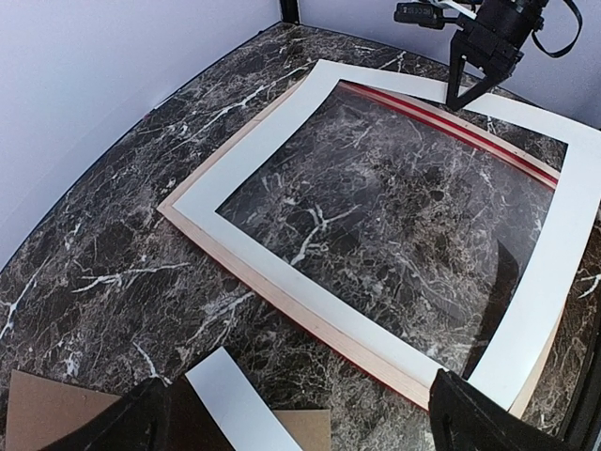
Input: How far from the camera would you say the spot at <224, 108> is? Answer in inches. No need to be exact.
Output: ~19 in.
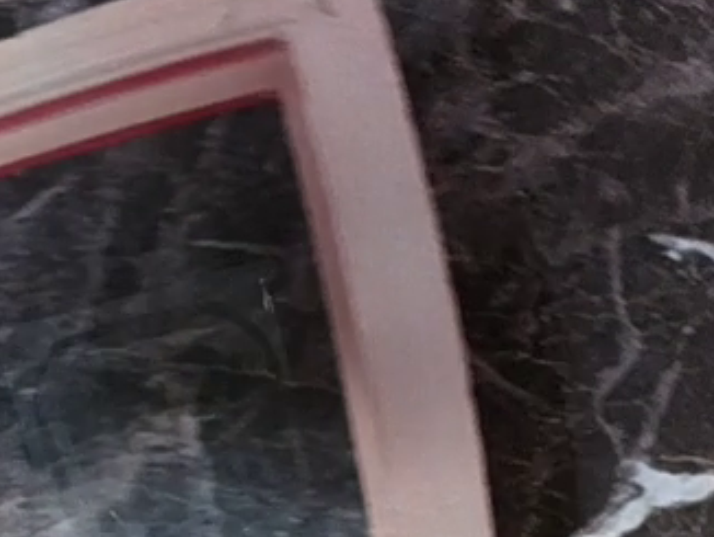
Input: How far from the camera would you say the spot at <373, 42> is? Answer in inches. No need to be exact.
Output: ~5 in.
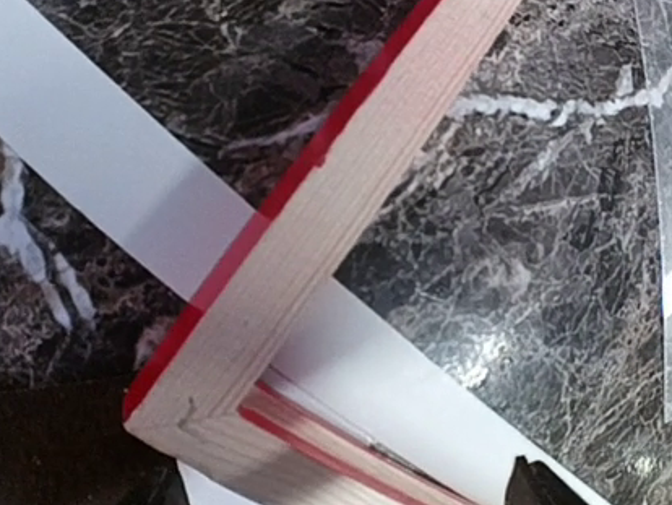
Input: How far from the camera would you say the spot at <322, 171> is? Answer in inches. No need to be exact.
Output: ~4 in.
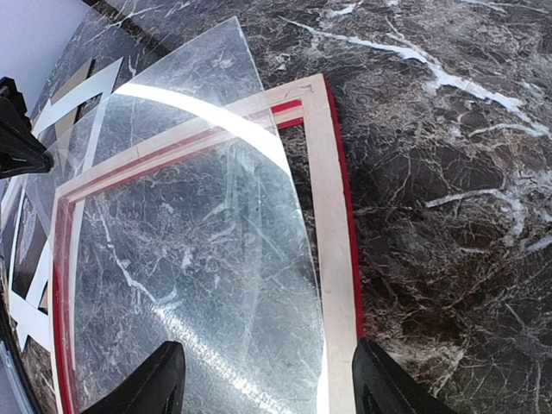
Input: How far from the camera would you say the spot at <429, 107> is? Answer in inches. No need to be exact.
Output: ~6 in.
